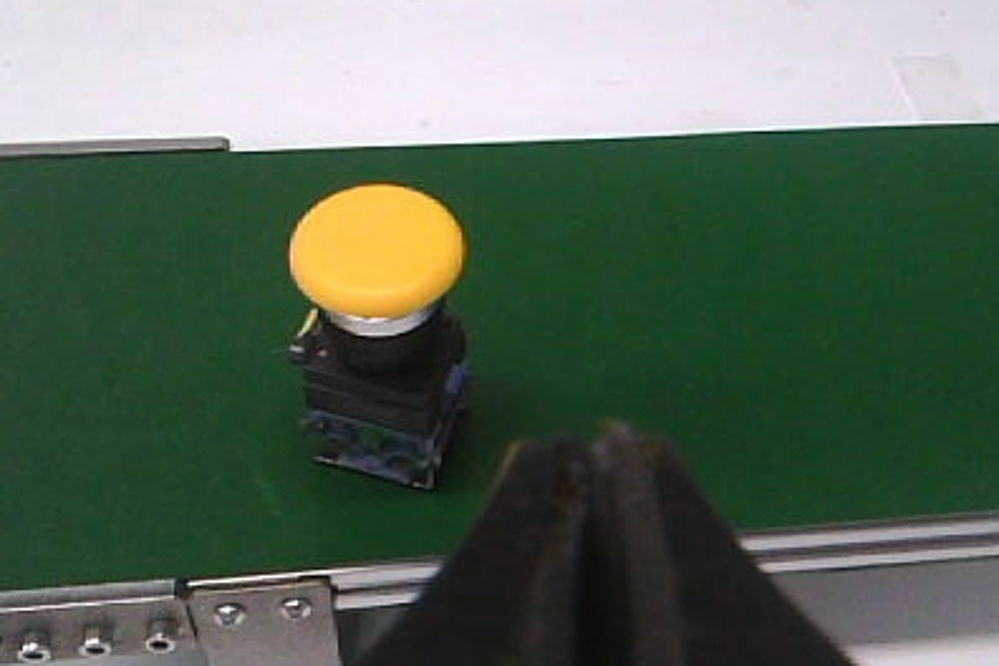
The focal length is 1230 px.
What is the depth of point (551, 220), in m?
0.383
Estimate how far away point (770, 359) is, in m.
0.352
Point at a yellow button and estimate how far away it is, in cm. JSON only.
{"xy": [379, 248], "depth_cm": 27.7}
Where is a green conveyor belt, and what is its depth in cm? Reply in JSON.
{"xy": [874, 324], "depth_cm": 36.4}
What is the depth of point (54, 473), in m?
0.311
